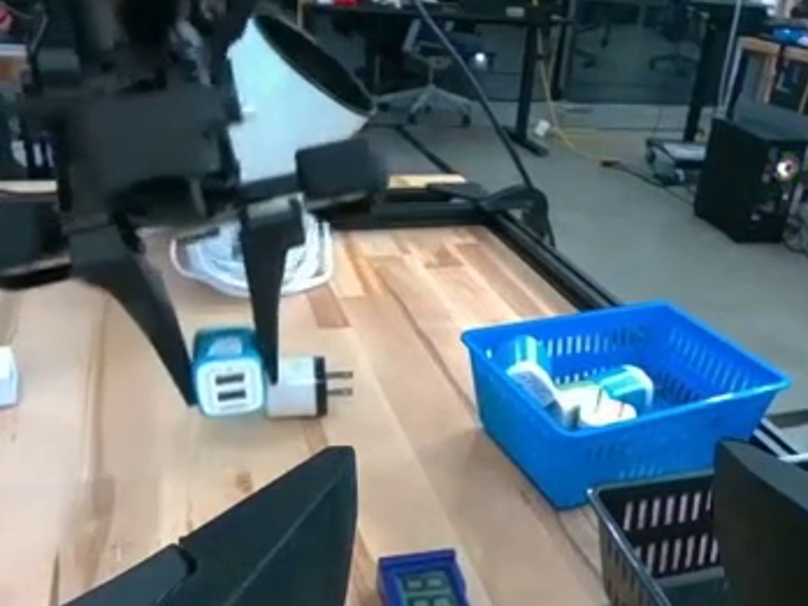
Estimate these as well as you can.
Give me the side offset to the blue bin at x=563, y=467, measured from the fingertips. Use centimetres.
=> 2.9cm right
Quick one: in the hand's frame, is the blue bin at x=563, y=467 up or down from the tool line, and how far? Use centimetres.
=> 12.3cm down
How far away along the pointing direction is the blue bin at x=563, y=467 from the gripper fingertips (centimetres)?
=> 23.3cm
